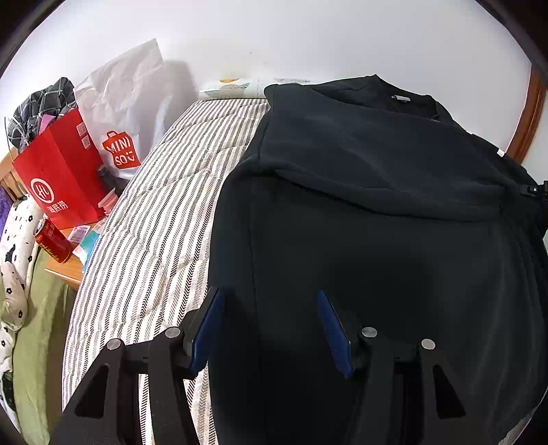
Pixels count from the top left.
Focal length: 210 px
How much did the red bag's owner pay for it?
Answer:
The photo can't show how much was paid for the red bag.
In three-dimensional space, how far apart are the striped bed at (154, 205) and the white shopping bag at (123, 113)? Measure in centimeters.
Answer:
26.8 cm
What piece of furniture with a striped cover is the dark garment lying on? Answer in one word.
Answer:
bed
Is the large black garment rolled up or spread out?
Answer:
spread out
